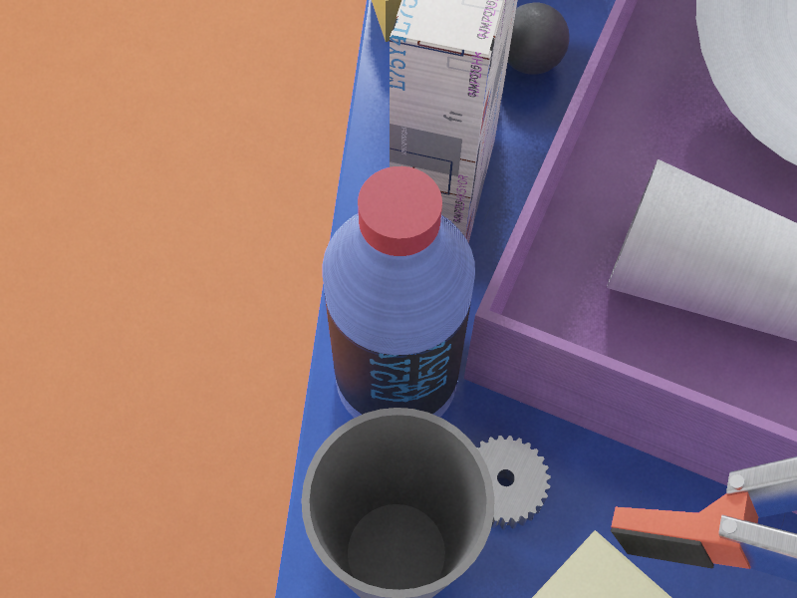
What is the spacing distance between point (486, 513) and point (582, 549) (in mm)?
54

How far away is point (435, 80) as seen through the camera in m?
0.39

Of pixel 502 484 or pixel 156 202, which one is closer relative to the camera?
pixel 502 484

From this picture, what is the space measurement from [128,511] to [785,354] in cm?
102.9

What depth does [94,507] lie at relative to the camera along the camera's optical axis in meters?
1.34

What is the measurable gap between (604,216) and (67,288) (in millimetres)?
1113

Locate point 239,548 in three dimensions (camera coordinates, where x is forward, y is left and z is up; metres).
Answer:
(1.320, 0.208, -0.326)

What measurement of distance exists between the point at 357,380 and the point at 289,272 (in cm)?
106.7

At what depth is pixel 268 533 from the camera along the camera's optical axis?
1.33 metres

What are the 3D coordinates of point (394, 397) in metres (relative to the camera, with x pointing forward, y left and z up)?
(0.448, 0.002, -0.043)

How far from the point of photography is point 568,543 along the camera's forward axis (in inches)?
18.57

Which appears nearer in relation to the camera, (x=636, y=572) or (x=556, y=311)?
(x=636, y=572)

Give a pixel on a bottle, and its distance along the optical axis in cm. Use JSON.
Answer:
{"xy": [398, 297], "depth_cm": 37.9}

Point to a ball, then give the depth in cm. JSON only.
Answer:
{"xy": [538, 39], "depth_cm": 55.9}

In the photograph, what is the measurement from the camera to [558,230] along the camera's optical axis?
1.779 ft

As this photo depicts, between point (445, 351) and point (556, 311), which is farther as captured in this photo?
point (556, 311)

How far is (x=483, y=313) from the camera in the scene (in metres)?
0.44

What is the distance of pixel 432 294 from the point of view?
0.38 m

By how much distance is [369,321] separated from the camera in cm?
38.8
